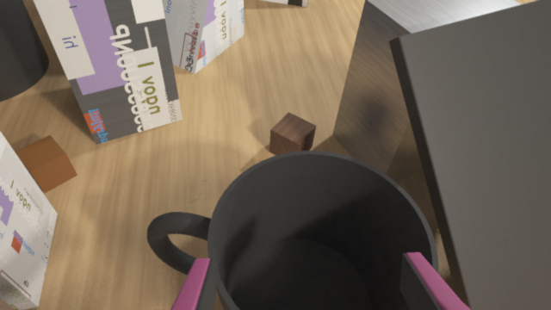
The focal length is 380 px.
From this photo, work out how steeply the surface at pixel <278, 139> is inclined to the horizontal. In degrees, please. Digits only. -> 89
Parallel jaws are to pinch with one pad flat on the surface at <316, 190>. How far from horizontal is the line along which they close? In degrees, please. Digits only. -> 5
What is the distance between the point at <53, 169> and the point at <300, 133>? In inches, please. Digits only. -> 6.7
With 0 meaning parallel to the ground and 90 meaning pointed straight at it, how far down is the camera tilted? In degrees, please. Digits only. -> 48
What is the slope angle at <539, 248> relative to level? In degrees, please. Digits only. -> 44
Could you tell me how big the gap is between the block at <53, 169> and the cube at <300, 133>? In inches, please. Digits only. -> 5.5
